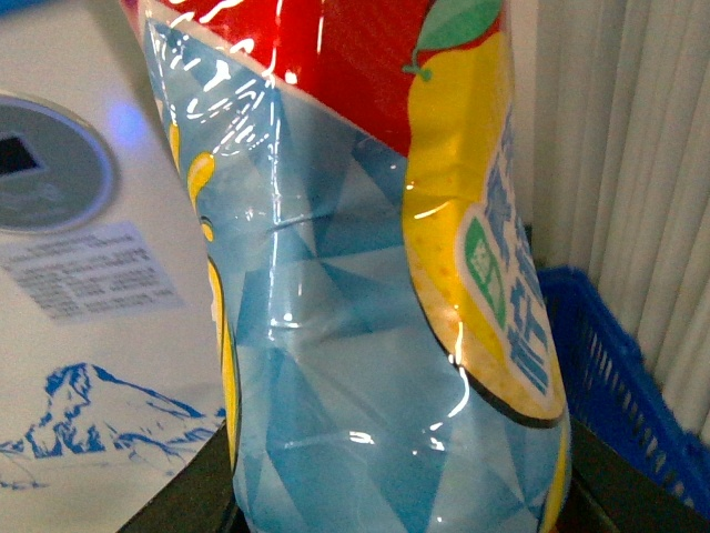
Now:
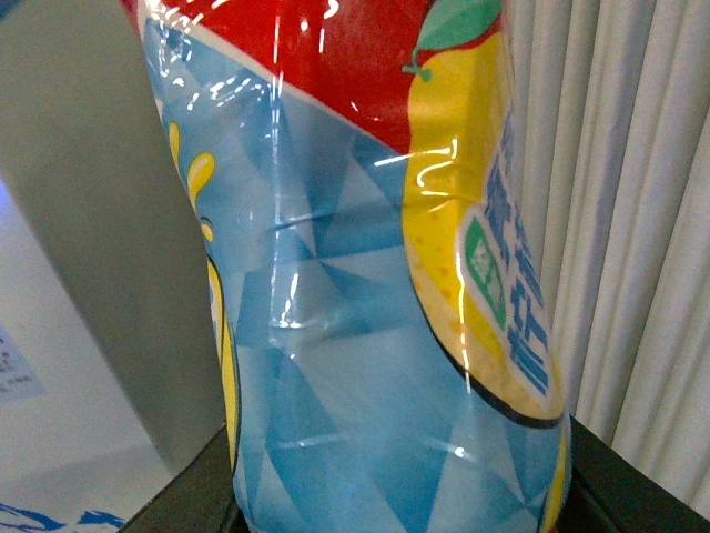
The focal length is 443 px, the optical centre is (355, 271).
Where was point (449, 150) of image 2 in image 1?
moved
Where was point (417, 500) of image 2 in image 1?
moved
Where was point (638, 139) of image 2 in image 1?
out of view
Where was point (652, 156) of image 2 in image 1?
out of view
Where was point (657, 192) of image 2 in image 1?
out of view
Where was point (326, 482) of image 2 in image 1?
moved
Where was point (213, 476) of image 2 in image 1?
on the gripper
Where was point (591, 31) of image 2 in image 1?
out of view
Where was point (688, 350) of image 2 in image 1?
out of view
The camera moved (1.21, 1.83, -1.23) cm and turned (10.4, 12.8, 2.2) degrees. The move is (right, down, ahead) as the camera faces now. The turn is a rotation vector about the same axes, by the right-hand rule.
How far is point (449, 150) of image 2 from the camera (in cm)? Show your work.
In image 1: it moved, so can't triangulate
Depth ≈ 6.3 cm
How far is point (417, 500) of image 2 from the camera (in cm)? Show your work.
In image 1: it moved, so can't triangulate
Depth ≈ 5.9 cm
